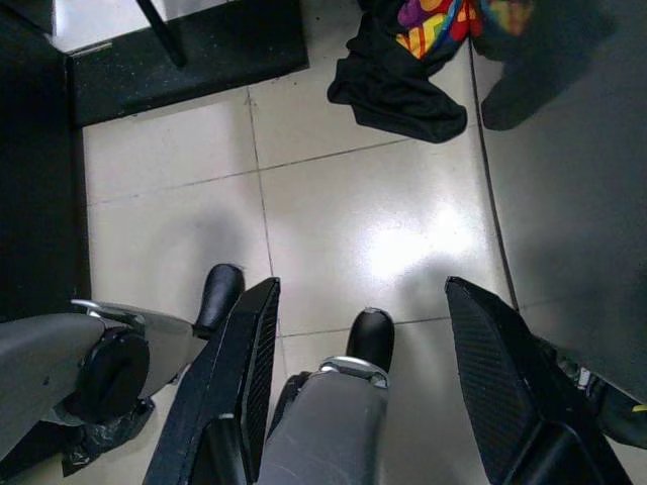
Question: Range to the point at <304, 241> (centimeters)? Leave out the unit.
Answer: 68.9

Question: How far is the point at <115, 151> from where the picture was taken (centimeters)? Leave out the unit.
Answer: 78.6

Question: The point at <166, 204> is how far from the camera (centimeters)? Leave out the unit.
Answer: 75.2

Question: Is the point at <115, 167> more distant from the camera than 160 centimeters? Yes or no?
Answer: no

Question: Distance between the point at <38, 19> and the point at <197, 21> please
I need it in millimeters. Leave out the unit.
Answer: 296

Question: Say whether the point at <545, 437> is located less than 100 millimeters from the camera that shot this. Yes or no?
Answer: yes

